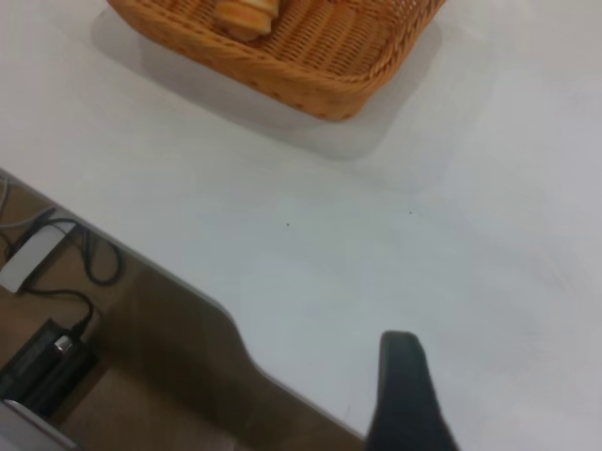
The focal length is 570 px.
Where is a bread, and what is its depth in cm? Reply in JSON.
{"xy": [246, 14], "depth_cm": 49.8}
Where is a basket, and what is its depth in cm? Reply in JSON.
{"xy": [310, 79], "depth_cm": 41.5}
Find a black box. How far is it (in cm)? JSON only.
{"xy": [38, 361], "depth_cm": 111.0}
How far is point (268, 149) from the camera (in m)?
0.489
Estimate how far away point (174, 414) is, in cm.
114.3
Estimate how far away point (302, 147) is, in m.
0.491
